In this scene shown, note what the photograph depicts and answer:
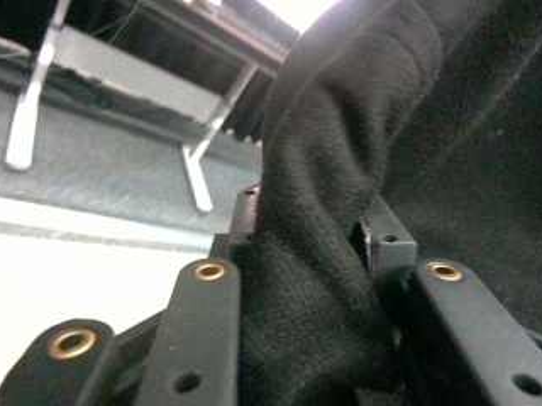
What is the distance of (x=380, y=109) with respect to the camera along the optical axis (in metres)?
0.08

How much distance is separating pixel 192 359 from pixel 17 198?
1356 mm

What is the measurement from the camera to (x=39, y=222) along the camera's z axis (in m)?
1.15

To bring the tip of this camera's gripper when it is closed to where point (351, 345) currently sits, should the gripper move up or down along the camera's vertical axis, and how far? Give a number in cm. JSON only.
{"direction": "down", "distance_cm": 2.0}

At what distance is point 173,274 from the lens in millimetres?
505

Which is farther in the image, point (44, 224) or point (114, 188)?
point (114, 188)

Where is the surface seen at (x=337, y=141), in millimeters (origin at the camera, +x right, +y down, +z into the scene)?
(15, -14, 82)

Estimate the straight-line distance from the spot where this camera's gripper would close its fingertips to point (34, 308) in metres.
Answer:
0.36

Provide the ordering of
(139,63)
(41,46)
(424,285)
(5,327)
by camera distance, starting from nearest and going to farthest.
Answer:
(424,285) → (5,327) → (41,46) → (139,63)

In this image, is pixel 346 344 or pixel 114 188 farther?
pixel 114 188

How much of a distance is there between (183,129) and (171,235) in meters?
0.89

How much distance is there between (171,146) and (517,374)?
1981 mm

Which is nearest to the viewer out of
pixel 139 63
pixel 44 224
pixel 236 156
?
pixel 44 224

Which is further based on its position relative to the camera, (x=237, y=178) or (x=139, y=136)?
(x=237, y=178)

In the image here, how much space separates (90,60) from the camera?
1.43 metres

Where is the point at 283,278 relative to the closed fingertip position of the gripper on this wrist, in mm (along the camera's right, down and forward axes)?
(-7, 7, -41)

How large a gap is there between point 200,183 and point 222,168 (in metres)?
0.31

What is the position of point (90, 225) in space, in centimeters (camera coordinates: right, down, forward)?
(-61.5, 7.8, 125.0)

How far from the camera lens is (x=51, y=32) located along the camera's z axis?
1.28 m

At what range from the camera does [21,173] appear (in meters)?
1.23

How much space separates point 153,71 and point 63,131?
1.453 ft

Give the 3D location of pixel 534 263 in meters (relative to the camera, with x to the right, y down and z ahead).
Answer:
(0.114, 0.026, 0.158)

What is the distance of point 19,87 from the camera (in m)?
1.53

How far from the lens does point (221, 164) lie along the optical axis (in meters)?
2.09

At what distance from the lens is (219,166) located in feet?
6.75

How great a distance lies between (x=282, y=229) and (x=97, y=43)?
5.239 ft

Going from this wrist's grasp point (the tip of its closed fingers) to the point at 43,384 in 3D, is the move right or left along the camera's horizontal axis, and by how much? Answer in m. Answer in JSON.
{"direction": "left", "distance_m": 0.041}
